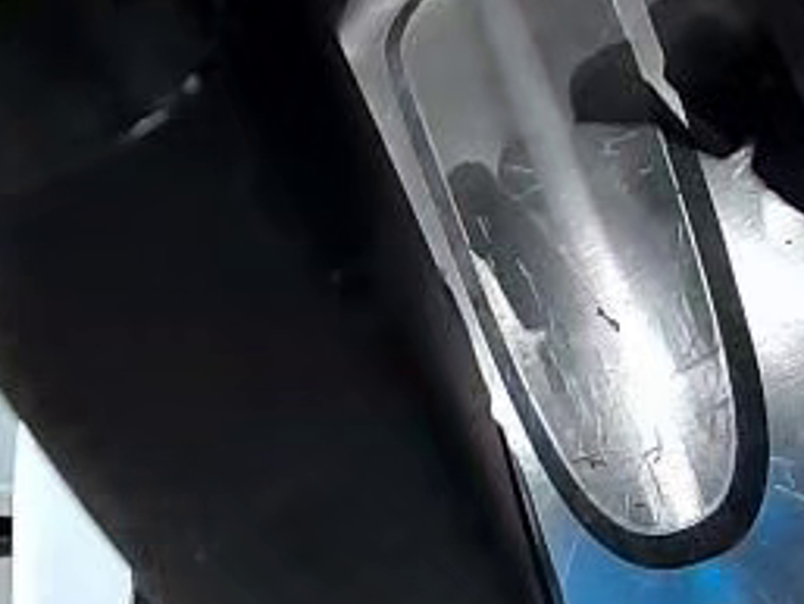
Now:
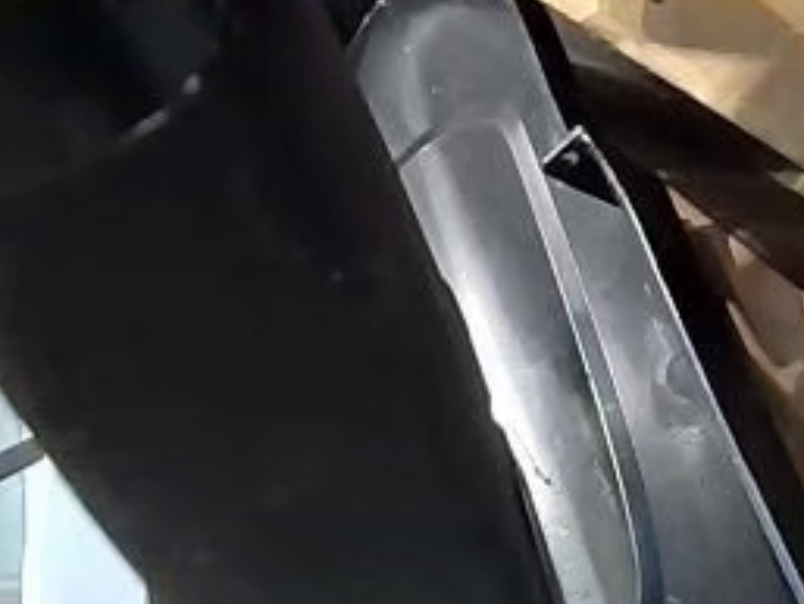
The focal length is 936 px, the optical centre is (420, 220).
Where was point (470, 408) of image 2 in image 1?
on the gripper
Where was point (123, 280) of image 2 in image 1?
on the gripper
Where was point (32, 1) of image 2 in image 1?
on the gripper
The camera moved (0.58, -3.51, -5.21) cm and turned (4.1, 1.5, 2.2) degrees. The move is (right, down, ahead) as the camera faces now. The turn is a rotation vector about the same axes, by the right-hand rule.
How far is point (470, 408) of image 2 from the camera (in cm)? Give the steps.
In image 1: it moves with the camera, so can't triangulate
Estimated depth ≈ 7.2 cm
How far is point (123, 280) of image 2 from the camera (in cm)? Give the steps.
In image 1: it moves with the camera, so can't triangulate
Estimated depth ≈ 5.6 cm
